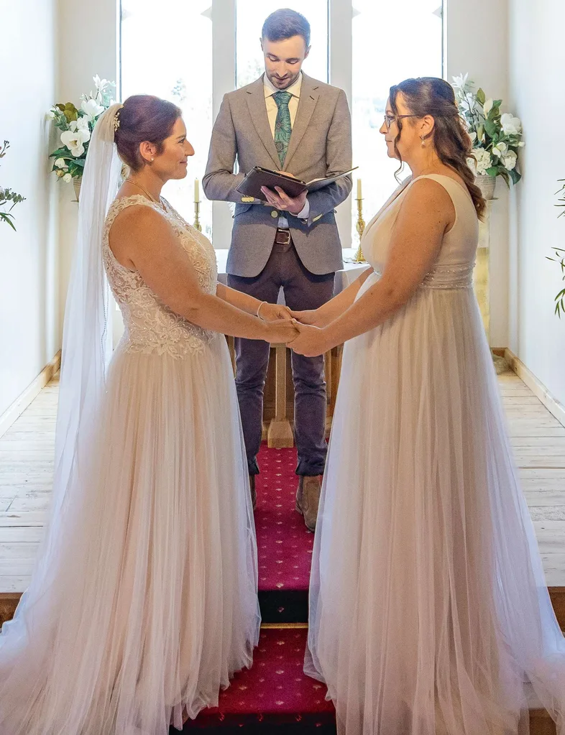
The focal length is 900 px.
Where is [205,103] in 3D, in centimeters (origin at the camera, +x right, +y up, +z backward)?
(-56, 190, -646)

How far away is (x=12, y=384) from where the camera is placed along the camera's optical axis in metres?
5.16

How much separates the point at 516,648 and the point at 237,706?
2.54 feet

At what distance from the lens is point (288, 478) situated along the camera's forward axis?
4.15m

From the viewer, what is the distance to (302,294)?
11.0 ft

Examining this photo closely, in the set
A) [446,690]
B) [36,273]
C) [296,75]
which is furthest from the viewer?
[36,273]

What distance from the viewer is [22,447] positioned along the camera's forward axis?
461cm

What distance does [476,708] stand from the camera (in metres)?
2.24

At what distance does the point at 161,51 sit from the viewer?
255 inches

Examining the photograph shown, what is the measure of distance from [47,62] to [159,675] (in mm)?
4843

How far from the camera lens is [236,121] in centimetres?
334

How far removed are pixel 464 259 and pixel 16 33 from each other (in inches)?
150

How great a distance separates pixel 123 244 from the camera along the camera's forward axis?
2.41 metres

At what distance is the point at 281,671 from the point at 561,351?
123 inches

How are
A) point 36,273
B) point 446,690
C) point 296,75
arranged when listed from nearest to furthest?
1. point 446,690
2. point 296,75
3. point 36,273

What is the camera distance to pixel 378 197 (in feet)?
21.7

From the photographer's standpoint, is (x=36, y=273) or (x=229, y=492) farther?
(x=36, y=273)

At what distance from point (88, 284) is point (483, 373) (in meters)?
1.13

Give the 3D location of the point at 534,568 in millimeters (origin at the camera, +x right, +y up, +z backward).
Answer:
(732, -585, -2611)

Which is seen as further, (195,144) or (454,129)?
(195,144)

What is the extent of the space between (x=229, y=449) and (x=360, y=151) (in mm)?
4380

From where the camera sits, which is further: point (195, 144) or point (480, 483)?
point (195, 144)

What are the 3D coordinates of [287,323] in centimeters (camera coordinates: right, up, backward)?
(1, 13, -275)
